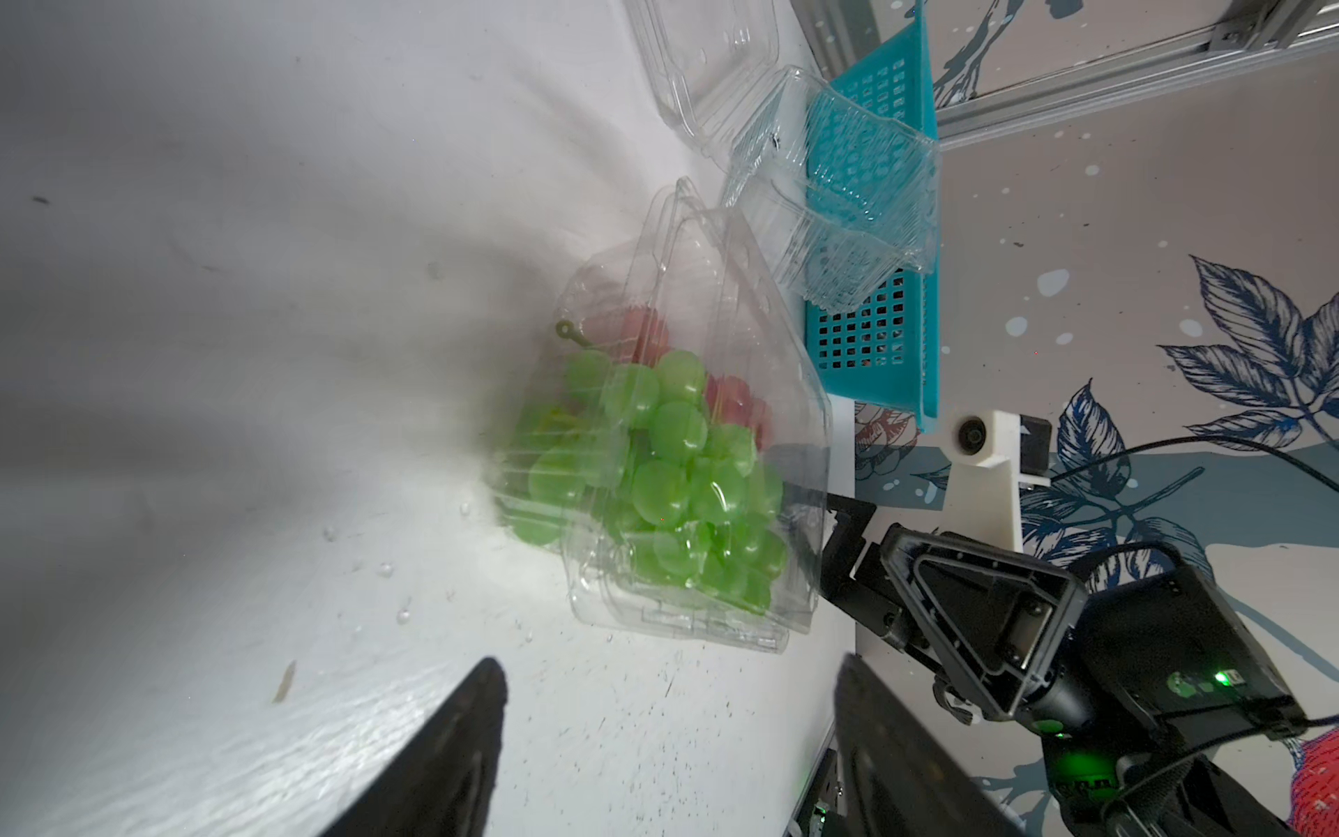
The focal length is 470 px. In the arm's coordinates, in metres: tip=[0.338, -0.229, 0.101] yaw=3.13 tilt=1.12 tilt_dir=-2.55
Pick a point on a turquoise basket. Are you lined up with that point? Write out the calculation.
Turquoise basket: at (872, 344)
Going straight down, the gripper lands at: (419, 602)
Gap right in the image ≈ 0.365 m
Gap up in the image ≈ 0.124 m
Image right, in the arm's axes = (cos(yaw), sin(yaw)) = (cos(3.13), sin(3.13)) = (-1.000, 0.012)
Image up, in the arm's axes = (-sin(yaw), cos(yaw)) = (-0.012, -1.000)
Move = gap right · image right + gap up · image up = 0.365 · (-1.000, 0.012) + 0.124 · (-0.012, -1.000) = (-0.366, -0.120) m
Goal = tip + move = (0.338, -0.229) + (-0.366, -0.120) = (-0.028, -0.349) m
Distance to move = √((-0.366)² + (-0.120)²) = 0.385 m
Lined up (within 0.02 m)? 0.385 ≥ 0.02, so no
